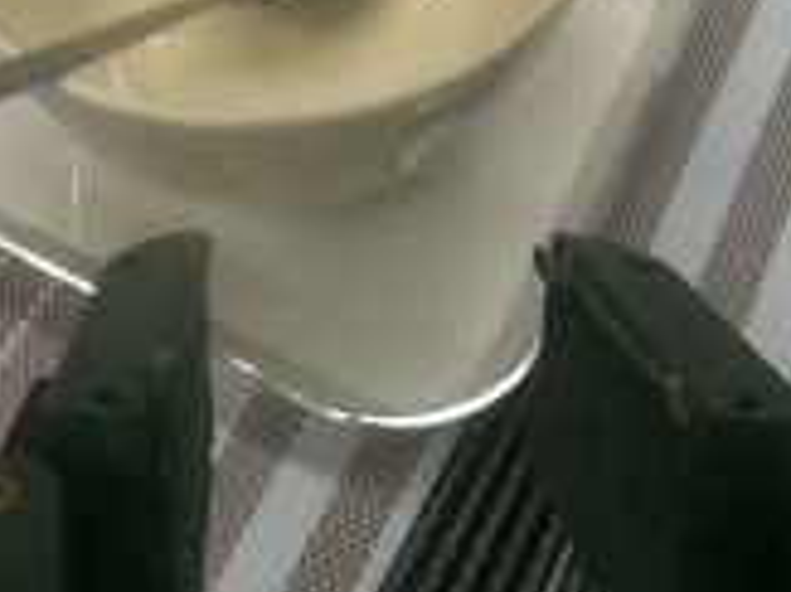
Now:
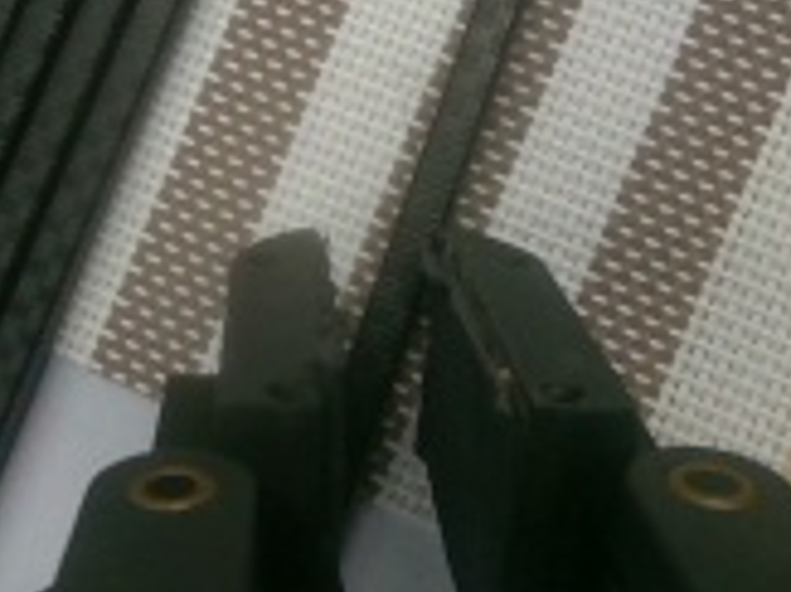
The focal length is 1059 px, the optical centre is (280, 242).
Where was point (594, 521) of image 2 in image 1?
on the gripper
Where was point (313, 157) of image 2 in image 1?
out of view
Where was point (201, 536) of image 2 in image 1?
on the gripper
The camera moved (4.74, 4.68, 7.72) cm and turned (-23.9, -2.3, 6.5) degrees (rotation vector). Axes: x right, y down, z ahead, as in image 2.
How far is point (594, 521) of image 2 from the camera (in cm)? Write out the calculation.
In image 1: it moves with the camera, so can't triangulate
Depth by eye ≈ 7.2 cm
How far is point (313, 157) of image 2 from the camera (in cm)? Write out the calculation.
In image 1: out of view, so can't triangulate
Depth by eye ≈ 11.5 cm
